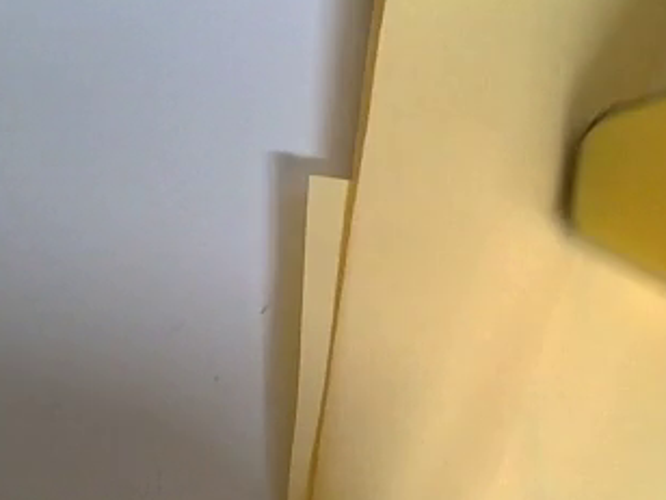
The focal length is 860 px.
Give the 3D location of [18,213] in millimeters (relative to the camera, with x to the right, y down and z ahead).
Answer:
(-26, -3, 72)

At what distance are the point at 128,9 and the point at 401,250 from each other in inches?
1.43

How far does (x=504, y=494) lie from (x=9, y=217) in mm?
66

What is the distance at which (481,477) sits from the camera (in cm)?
10.0

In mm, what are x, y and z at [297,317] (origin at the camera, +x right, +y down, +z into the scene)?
(-4, 7, 87)

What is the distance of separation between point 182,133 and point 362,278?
24 mm

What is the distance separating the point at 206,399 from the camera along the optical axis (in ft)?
0.27

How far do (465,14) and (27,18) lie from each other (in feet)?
0.16

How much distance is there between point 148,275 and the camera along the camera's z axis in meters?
0.08

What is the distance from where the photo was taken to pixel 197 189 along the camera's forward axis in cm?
8.1

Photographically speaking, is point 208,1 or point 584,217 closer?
point 208,1

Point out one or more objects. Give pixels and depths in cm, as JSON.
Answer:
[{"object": "paper", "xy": [517, 362], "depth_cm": 10.4}]

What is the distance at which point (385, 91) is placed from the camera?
0.305ft

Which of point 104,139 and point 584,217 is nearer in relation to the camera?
point 104,139

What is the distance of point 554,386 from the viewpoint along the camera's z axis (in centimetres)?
10.8

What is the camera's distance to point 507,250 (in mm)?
103

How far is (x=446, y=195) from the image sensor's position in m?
0.10

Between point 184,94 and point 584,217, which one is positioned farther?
point 584,217
